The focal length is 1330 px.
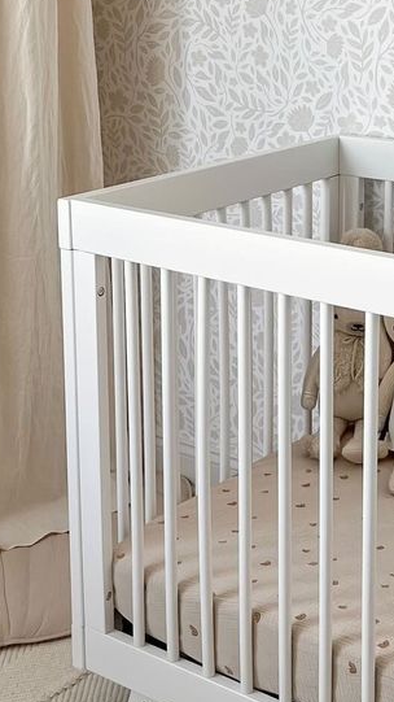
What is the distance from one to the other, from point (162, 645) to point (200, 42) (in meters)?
1.16

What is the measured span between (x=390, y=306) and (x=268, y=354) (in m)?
1.04

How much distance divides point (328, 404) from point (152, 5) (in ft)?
4.23

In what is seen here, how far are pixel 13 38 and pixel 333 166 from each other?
608mm

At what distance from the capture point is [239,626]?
5.77 ft

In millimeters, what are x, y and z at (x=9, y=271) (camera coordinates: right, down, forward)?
(-337, -144, 2410)

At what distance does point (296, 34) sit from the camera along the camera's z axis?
2.37 metres

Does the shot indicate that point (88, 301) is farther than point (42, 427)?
No

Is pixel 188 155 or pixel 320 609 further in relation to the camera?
pixel 188 155

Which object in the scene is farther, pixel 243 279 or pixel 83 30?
pixel 83 30

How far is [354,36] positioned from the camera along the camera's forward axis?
2.28 m

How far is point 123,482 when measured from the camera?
6.37 ft

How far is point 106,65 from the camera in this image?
8.87 feet

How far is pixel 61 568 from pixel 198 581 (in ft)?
2.01

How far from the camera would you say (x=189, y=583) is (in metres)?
1.83

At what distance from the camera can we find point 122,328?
77.9 inches

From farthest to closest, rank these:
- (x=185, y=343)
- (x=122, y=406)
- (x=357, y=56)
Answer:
1. (x=185, y=343)
2. (x=357, y=56)
3. (x=122, y=406)

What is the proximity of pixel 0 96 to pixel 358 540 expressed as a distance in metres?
1.02

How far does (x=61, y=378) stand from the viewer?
8.24 feet

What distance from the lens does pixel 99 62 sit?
2719 mm

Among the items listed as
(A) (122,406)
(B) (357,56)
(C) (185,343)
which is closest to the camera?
(A) (122,406)

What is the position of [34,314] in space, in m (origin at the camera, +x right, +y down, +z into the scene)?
(-0.30, -0.07, 2.44)

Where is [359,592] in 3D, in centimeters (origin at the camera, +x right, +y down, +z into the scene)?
(21, 31, 176)
